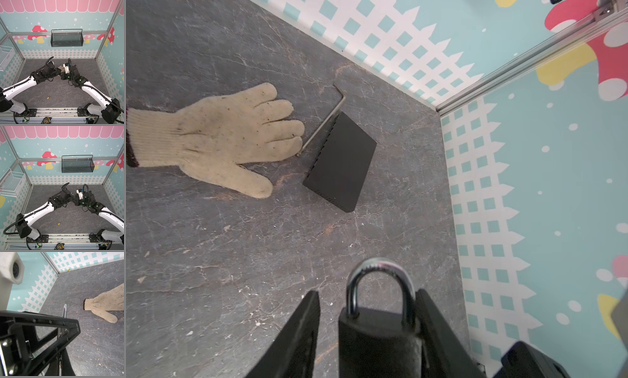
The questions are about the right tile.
Q: How much is the width of the flat black box at <341, 164>?
A: approx. 10.0 cm
Q: Let me know the depth of the dirty cream glove at <215, 137>.
A: approx. 29.0 cm
Q: Which lies at a shorter distance from the camera: the black padlock at <379, 340> or the Allen key at <323, 124>?
A: the black padlock
Q: Next: overall length of the flat black box at <341, 164>.
A: approx. 15.9 cm
